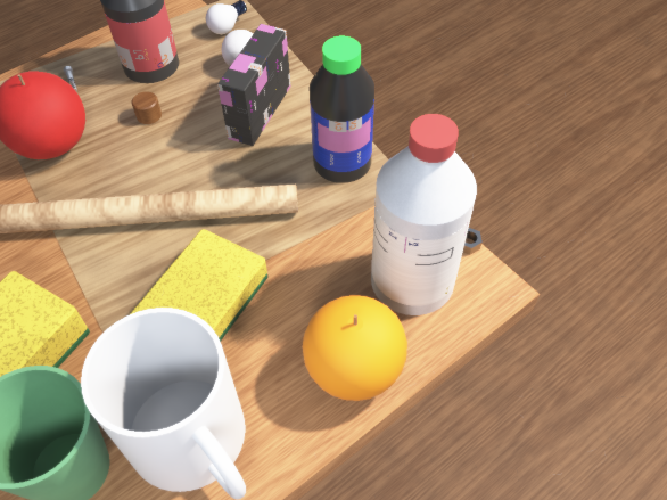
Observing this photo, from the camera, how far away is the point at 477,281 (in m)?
0.574

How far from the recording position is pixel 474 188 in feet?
1.553

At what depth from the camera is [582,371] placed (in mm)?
1335

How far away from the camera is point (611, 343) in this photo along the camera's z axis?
136.9 cm

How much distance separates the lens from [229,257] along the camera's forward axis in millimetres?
558

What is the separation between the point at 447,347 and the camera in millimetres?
540

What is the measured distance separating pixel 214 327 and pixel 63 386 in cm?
11.6

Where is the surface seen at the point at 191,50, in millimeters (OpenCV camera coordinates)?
(-149, -210, 746)

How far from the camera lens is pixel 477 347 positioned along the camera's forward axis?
55.1 cm

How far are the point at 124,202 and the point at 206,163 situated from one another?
92 millimetres

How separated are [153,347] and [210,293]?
0.078 meters

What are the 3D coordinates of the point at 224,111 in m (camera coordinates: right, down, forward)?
(-0.098, -0.126, 0.639)

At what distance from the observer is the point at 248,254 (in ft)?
1.836

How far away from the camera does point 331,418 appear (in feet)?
1.666

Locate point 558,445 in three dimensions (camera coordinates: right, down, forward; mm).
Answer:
(405, 353, 1251)
